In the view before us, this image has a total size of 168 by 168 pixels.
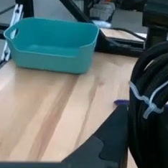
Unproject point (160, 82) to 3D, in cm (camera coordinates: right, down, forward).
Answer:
(2.9, -0.1, 8.6)

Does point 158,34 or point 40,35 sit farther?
point 40,35

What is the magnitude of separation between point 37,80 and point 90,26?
0.617ft

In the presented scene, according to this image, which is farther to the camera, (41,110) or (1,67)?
(1,67)

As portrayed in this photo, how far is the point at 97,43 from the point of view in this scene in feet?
2.02

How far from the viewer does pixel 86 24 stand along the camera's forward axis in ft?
1.88

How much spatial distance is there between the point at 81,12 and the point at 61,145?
14.17 inches

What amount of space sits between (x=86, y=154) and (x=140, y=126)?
0.109 feet

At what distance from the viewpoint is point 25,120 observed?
0.40 metres

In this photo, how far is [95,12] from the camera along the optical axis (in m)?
2.61

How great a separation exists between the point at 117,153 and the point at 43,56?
1.516 feet

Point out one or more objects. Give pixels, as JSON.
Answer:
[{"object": "white tie", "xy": [145, 99]}]

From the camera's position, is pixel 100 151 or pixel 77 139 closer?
pixel 100 151

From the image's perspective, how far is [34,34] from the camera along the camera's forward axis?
0.61 meters

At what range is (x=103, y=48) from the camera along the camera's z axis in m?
0.62

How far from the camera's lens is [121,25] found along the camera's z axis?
9.416 feet

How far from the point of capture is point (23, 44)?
1.966 ft

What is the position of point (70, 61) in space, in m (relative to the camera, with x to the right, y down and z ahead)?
(-0.028, -0.049, 0.504)
